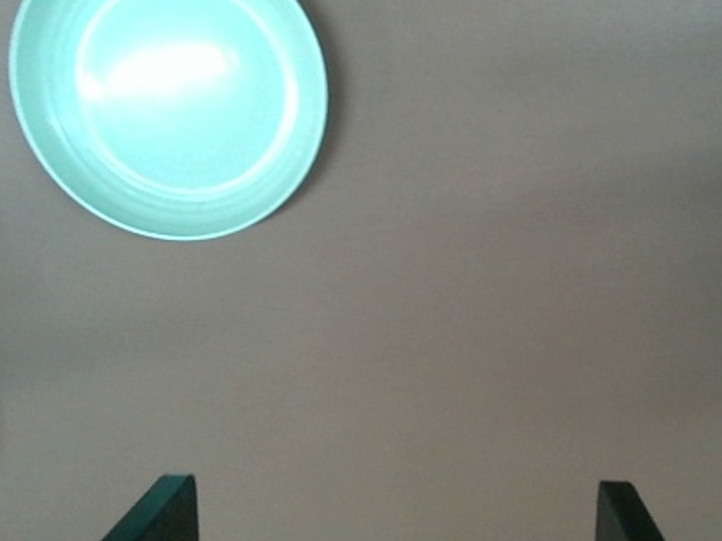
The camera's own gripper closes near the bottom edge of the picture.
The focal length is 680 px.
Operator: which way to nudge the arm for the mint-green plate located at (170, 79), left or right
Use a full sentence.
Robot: Relative to the end effector, the mint-green plate located at (170, 79) falls on the left.
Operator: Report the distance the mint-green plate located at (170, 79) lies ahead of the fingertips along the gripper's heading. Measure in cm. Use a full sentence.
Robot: Along the tool axis, the mint-green plate located at (170, 79) sits beyond the tool tip by 30.1 centimetres.
